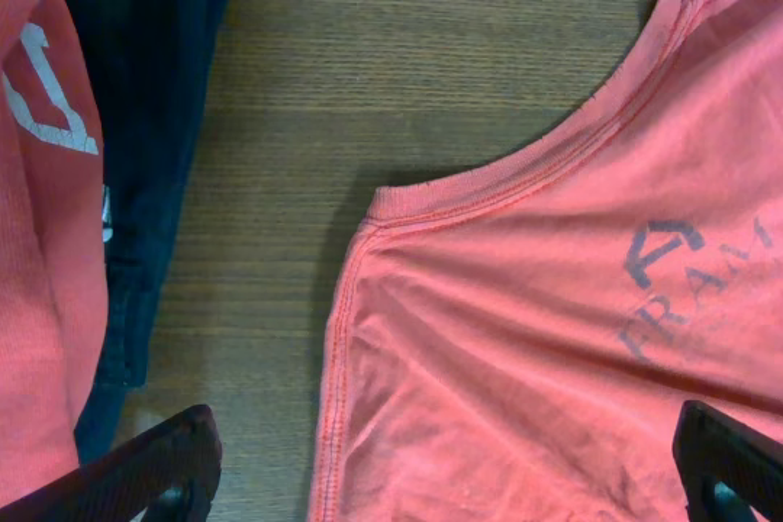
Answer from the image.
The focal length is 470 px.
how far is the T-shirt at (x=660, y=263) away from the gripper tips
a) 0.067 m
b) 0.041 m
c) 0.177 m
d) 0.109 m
c) 0.177 m
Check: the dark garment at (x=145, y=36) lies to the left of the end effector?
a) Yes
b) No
a) Yes
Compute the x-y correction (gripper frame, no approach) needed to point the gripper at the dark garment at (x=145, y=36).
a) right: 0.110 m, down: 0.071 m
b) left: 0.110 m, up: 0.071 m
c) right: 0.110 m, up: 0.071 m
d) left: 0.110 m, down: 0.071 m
b) left: 0.110 m, up: 0.071 m
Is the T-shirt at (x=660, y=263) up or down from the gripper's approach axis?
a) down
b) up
a) down
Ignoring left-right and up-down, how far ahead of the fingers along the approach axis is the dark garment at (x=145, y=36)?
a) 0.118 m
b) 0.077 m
a) 0.118 m
